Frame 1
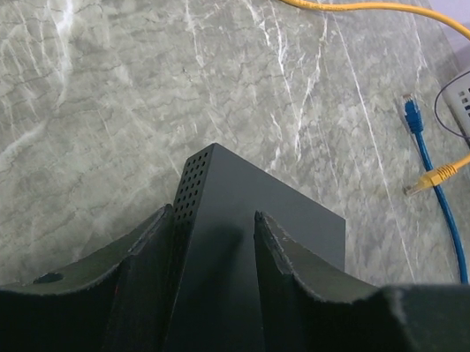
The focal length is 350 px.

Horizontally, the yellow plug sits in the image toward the right.
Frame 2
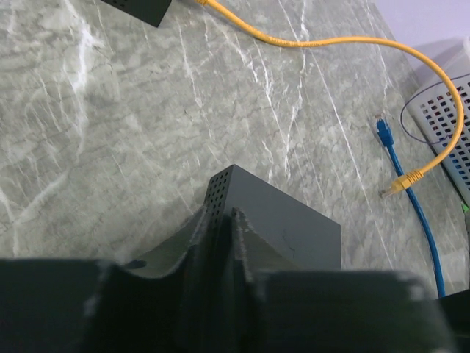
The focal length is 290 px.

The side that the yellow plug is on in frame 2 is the right.
